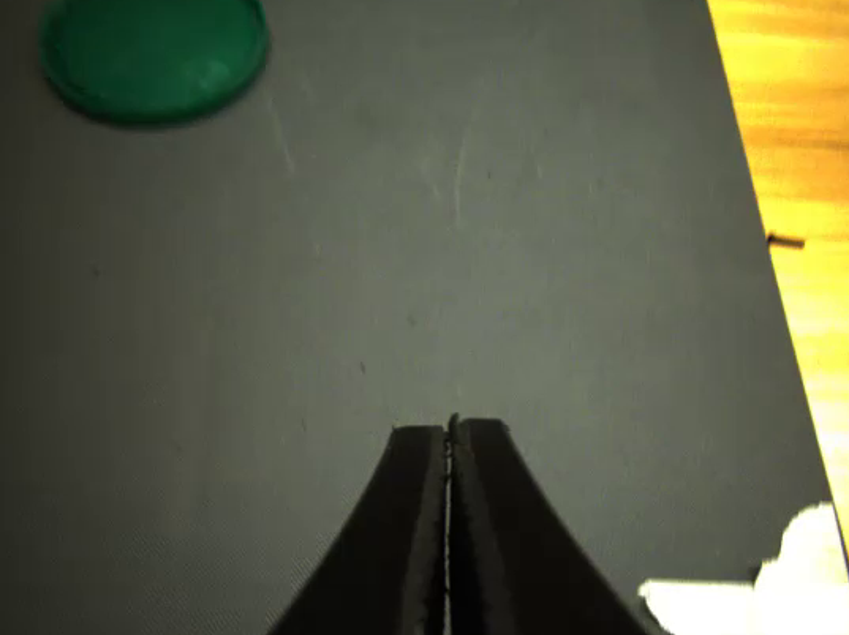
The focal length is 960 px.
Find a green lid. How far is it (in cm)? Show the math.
Location: (154, 46)
Opposite edges: (40, 52), (267, 52)
Span in the image = 267 - 40 = 227 px
Real span ~ 6.8 cm
Distance = focal length * real span / span in the image = 960 * 6.8 / 227 = 28.8 cm
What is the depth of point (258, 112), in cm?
30.3
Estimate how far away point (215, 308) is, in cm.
27.1
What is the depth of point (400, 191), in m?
0.294
